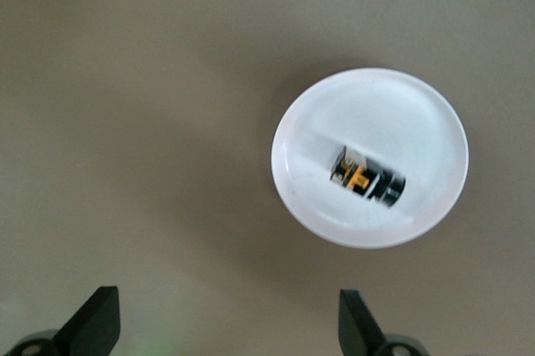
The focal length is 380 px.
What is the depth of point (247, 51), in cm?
37.2
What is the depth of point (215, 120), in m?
0.405
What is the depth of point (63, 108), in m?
0.447
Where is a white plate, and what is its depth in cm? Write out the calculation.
Position in the image: (381, 112)
Endpoints: (271, 158), (467, 158)
Apparent size = 467 - 271 = 196 px
True size: about 18.5 cm
Distance from the camera = focal length * true size / apparent size = 380 * 18.5 / 196 = 35.9 cm
